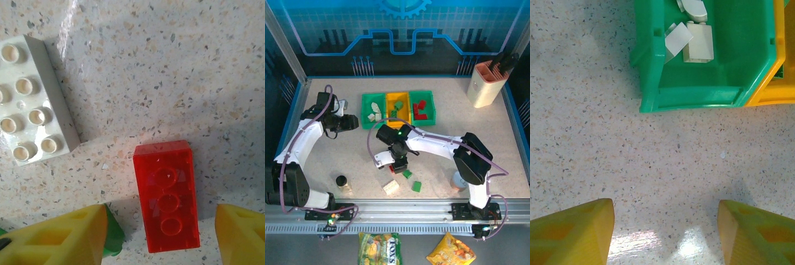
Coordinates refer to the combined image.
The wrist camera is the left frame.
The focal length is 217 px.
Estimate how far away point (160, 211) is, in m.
0.124
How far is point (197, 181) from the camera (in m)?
0.145
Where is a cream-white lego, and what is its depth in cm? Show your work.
Location: (27, 99)
Opposite edges: (3, 40), (46, 159)
Span in pixels = sqrt((46 - 3)^2 + (159 - 40)^2) = 127 px
Real span: about 6.3 cm
Depth = focal length * real span / span in pixels = 217 * 6.3 / 127 = 10.8 cm
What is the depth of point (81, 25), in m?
0.121
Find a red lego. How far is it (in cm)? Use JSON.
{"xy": [166, 203], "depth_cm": 12.3}
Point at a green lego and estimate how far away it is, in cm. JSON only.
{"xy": [113, 240], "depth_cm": 13.9}
